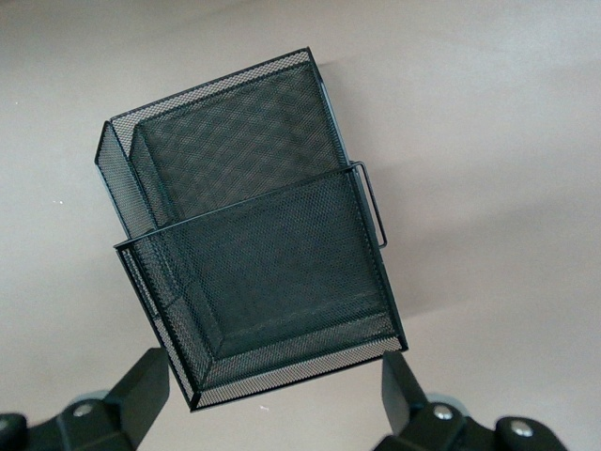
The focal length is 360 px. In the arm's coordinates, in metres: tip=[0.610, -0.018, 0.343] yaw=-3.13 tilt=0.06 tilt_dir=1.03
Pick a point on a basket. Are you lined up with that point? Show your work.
Basket: pixel (251, 258)
Spot straight below the gripper: (300, 229)
Offset right in the image ≈ -0.069 m
Offset up in the image ≈ -0.041 m
Image right, in the arm's axes = (cos(yaw), sin(yaw)) = (cos(-3.13), sin(-3.13)) = (-1.000, -0.012)
Image up, in the arm's axes = (-sin(yaw), cos(yaw)) = (0.012, -1.000)
Move = offset right * image right + offset up * image up = -0.069 * (-1.000, -0.012) + (-0.041) * (0.012, -1.000) = (0.069, 0.042) m
Target = tip + move = (0.610, -0.018) + (0.069, 0.042) = (0.679, 0.024) m
Length of the move = sqrt(0.069^2 + 0.042^2) = 0.081 m
Lined up (within 0.02 m)? 0.081 >= 0.02, so no
